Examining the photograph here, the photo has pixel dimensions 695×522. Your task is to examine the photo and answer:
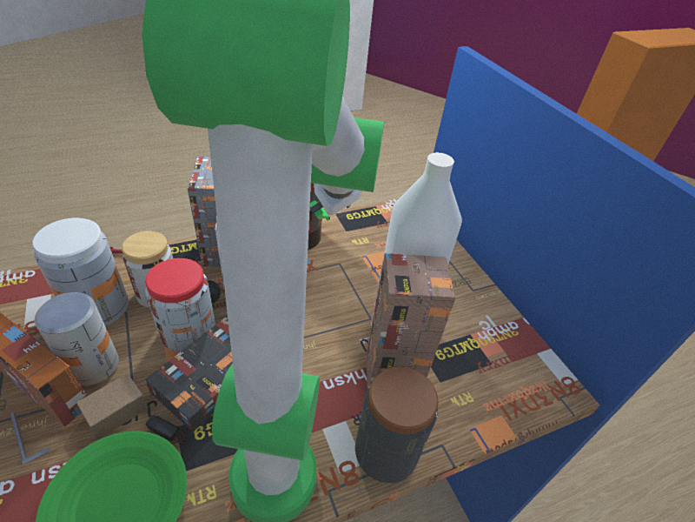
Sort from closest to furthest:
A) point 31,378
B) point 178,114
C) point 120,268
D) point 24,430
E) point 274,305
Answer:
point 178,114 < point 274,305 < point 31,378 < point 24,430 < point 120,268

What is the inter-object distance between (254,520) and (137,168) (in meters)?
2.068

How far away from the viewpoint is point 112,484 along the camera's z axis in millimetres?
524

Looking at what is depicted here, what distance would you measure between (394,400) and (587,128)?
447 mm

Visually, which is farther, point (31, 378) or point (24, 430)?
point (24, 430)

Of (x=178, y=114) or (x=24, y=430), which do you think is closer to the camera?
(x=178, y=114)

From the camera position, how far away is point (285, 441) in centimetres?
39.3

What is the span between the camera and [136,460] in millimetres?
544

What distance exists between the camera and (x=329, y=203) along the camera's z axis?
0.617 m

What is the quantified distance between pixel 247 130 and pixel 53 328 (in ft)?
1.477

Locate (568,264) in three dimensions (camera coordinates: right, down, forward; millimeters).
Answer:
(336, 6, 690)

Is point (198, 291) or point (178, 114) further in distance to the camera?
point (198, 291)

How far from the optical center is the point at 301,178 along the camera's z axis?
25.9cm

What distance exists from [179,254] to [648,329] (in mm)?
736

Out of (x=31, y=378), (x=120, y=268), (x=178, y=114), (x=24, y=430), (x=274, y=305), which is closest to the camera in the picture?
(x=178, y=114)

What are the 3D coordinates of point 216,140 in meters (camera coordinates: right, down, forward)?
(-0.069, -0.063, 0.238)

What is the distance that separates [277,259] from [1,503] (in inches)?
19.26

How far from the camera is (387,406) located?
47.6 cm

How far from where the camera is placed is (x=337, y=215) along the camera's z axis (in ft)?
3.076

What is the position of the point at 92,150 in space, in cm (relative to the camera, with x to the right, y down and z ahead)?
(-128.4, -55.3, 228.3)

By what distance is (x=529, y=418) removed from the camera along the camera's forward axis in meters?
0.634

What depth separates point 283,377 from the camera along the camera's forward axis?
36.0 cm

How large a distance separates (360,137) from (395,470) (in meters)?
0.372
